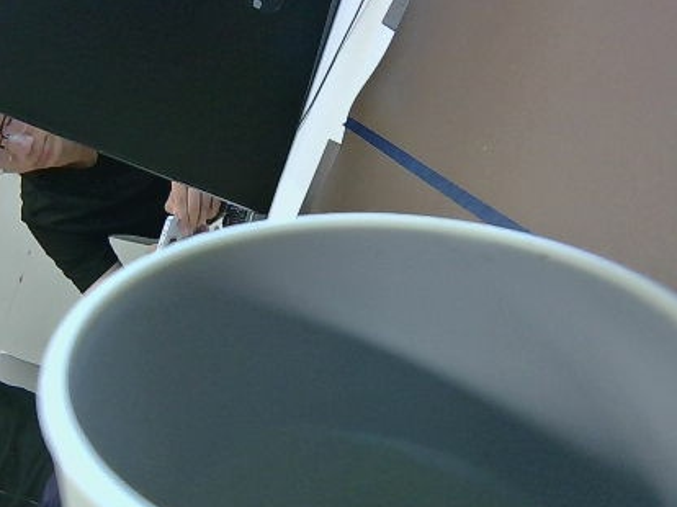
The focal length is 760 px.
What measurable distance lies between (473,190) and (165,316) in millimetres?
402

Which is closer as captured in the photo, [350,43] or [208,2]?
[208,2]

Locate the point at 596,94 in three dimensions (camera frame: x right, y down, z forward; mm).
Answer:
(143, -89, 435)

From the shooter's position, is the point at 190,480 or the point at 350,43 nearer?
the point at 190,480

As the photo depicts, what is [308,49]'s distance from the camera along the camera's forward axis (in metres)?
0.732

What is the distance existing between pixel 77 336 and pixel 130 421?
0.056ft

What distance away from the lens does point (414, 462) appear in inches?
5.80

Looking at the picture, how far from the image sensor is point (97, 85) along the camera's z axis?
630 mm

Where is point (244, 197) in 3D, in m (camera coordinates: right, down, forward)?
(-0.088, -0.052, 0.702)

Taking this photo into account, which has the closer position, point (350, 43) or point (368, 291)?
point (368, 291)

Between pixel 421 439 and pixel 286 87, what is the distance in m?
0.611

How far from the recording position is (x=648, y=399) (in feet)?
0.394

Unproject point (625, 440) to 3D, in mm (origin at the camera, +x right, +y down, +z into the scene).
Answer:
(46, 30, 123)

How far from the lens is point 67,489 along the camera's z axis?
8.6 centimetres

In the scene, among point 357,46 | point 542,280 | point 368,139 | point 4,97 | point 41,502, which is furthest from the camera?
point 41,502

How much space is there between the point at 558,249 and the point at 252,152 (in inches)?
23.42

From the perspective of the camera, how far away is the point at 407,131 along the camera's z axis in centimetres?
60.1

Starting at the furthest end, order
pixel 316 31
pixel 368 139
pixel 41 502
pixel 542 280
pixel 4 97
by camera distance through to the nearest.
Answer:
pixel 41 502 > pixel 316 31 > pixel 368 139 > pixel 4 97 > pixel 542 280

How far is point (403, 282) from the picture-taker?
13.7 centimetres

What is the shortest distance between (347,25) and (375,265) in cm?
94.4

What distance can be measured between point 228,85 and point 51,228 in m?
0.867

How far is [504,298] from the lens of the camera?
133mm

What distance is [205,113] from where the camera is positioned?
0.680 metres
